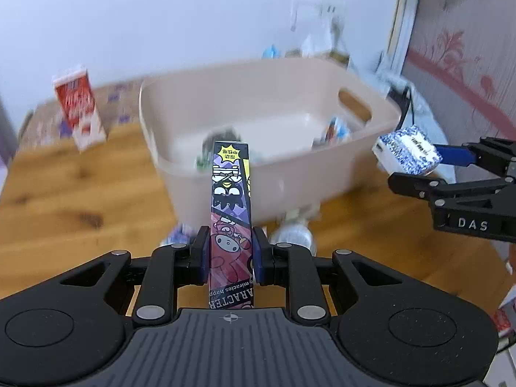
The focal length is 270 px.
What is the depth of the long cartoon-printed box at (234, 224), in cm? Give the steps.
Real size: about 2.1 cm
Edge pixels: (210, 225), (251, 224)
Apparent size = sqrt((251 - 210)^2 + (225 - 224)^2) = 41 px
Depth = focal length * real size / apparent size = 270 * 2.1 / 41 = 13.8 cm
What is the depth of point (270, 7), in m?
0.582
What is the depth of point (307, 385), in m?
0.038
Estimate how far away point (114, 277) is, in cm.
7.6
